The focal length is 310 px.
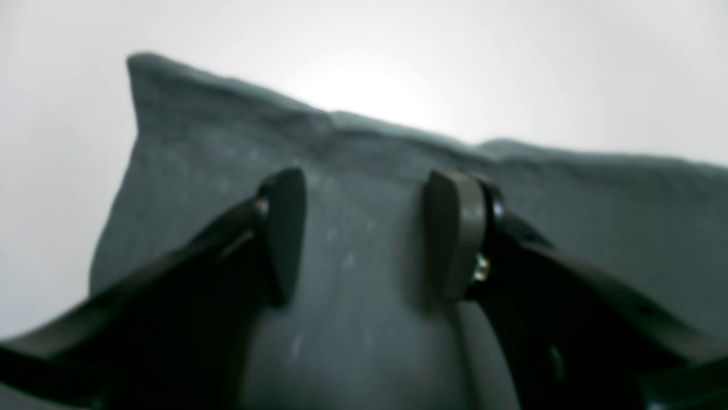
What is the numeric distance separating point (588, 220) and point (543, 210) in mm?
21

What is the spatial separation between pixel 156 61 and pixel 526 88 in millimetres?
147

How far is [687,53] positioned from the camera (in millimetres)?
139

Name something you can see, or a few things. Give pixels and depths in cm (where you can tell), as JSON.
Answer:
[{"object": "table", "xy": [512, 57], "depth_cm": 13.0}, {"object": "t-shirt", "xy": [369, 171]}]

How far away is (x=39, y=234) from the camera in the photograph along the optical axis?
0.10 m

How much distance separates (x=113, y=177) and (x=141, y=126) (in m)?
0.02

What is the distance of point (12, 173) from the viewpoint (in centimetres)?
10.5

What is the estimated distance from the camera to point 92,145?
10.9 centimetres

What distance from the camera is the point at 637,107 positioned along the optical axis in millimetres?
133

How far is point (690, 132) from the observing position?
0.441 ft

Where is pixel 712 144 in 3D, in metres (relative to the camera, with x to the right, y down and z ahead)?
(0.153, -0.028, 0.135)

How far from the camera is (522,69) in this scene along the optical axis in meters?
0.13

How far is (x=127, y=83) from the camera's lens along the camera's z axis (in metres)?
0.12

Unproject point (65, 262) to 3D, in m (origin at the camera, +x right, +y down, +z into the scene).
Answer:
(-0.103, 0.018, 0.103)

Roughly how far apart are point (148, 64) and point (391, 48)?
94mm
